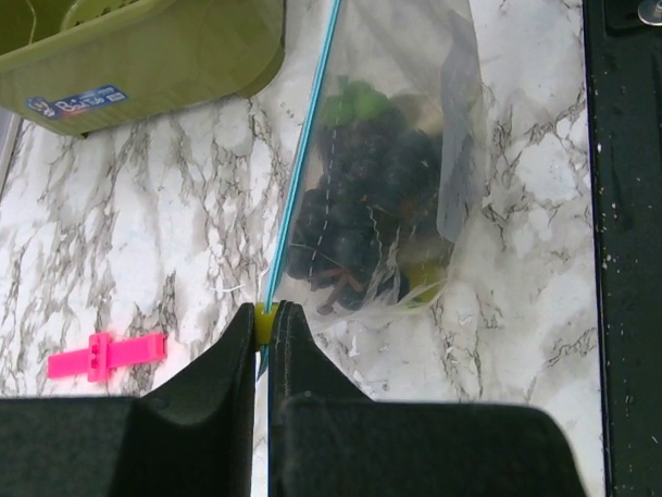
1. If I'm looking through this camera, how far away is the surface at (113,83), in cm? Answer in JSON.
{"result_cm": 45.5}
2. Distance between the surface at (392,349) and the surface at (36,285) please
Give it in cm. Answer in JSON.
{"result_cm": 44.3}
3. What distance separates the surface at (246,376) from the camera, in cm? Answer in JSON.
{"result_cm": 9.1}
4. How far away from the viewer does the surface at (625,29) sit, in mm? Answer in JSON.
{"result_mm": 390}
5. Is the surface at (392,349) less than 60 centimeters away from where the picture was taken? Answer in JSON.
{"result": true}
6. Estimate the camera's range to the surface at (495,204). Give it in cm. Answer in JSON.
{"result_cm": 38.8}
